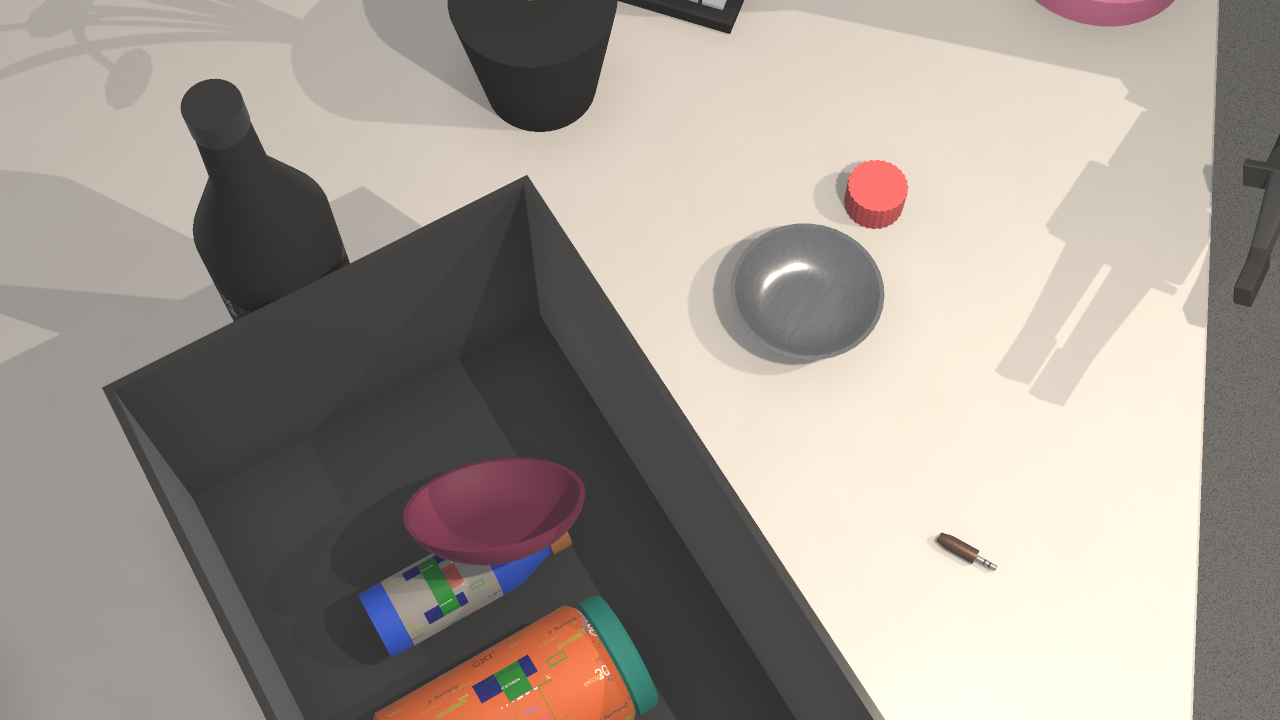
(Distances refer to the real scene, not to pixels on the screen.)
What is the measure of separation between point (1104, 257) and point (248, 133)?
1.924 ft

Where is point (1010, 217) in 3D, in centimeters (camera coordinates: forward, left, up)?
(109.9, -25.3, 9.7)

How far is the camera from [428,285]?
0.950 metres

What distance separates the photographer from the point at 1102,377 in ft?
3.441

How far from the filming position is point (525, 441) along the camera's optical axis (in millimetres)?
1027

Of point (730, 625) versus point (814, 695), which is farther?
point (730, 625)

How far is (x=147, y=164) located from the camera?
3.666 feet

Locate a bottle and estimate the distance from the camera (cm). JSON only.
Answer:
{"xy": [442, 594], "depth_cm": 94.2}

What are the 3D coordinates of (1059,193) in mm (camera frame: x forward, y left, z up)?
(1107, -289, 115)

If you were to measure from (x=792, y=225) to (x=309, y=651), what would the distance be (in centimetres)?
41.2

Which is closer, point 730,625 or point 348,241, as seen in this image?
point 730,625

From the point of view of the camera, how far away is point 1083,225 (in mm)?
1097

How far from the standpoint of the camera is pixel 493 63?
1037 millimetres

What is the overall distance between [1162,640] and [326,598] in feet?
1.671

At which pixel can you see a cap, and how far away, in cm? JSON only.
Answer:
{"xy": [875, 194], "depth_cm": 108.0}

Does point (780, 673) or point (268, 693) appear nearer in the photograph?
point (268, 693)

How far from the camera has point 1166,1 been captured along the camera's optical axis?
115.7 cm

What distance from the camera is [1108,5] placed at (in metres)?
1.140

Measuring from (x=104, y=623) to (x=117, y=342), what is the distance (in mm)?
191
